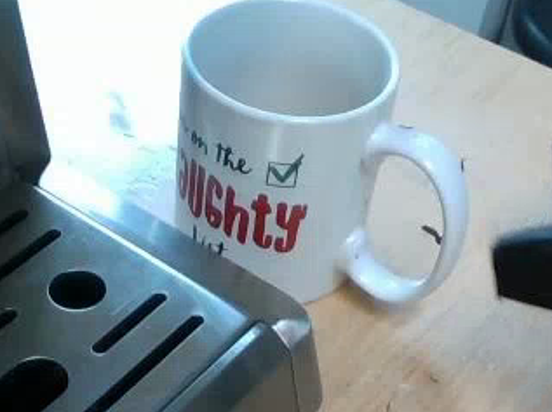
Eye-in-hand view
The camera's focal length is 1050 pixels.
- the mug physical width: 4.1 inches.
- the mug depth: 14.3 inches.
- the drip tray z distance from camera: 13.0 inches.
